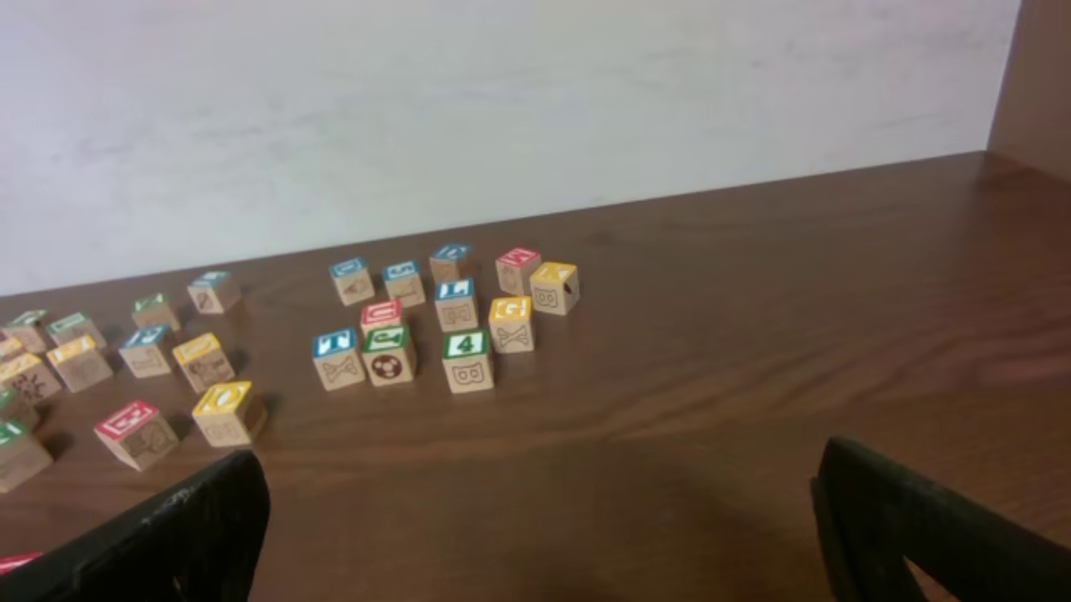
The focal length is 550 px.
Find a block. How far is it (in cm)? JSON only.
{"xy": [136, 433], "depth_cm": 34.1}
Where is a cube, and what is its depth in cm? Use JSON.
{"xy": [466, 358], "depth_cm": 36.2}
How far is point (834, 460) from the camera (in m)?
0.090
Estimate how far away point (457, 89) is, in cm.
55.2
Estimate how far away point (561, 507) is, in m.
0.288
